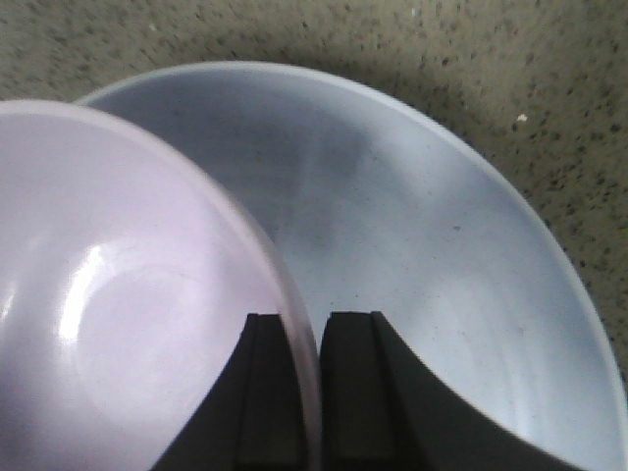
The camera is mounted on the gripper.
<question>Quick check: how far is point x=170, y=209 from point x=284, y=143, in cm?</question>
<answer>Looks like 4.8 centimetres.</answer>
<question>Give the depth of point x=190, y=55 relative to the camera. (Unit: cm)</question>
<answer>It's about 18.7 centimetres away.</answer>
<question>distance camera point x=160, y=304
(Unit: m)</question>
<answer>Roughly 0.163 metres.</answer>
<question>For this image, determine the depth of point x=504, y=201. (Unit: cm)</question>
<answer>It's about 14.4 centimetres away.</answer>
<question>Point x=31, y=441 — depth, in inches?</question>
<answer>I'd say 6.2 inches.</answer>
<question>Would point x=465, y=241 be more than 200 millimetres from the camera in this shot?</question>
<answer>Nope.</answer>
